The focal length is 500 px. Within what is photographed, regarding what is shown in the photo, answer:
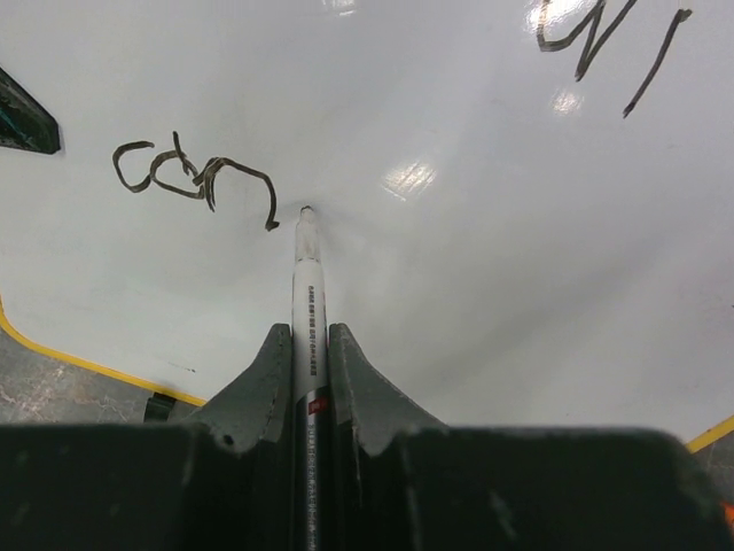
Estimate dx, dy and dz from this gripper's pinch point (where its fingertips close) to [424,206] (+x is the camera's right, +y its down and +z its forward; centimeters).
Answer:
(3.6, -4.2, 2.7)

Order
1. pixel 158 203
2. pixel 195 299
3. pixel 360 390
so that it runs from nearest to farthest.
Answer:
pixel 360 390, pixel 158 203, pixel 195 299

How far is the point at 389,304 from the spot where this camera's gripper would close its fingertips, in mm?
65

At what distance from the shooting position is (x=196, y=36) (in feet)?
0.477

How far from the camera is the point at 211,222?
0.190 meters

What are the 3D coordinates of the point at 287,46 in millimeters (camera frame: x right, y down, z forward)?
(-24, -68, 145)

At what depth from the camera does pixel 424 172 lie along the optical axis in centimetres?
16.8

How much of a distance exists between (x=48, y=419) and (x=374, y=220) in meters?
0.239

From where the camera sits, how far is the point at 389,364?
0.234 m

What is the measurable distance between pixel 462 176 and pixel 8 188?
0.592 feet

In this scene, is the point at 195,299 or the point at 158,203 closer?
the point at 158,203

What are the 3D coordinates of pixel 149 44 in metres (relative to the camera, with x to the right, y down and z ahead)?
(-0.068, -0.072, 0.148)

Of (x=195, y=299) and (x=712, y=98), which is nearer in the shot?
(x=712, y=98)

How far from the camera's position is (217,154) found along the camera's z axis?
171 millimetres

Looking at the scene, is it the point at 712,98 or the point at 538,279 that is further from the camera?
the point at 538,279

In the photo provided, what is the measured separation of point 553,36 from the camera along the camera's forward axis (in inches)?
5.44

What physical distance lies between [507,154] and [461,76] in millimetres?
29

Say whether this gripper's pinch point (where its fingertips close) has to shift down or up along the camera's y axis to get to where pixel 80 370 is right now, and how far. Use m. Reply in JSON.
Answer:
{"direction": "down", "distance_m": 0.039}

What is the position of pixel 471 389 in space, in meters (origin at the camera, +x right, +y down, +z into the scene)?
(0.048, 0.054, 0.238)

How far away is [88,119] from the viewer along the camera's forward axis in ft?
0.547

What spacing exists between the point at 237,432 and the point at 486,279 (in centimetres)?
14.1

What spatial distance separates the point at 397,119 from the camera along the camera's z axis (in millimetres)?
157

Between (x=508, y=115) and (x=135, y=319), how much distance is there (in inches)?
7.43

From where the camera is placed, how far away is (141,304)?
8.91 inches

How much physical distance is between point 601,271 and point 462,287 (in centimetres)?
4.8

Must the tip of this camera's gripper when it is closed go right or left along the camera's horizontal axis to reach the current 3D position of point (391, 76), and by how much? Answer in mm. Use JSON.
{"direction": "right", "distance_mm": 23}

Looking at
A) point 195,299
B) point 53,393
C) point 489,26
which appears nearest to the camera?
point 489,26
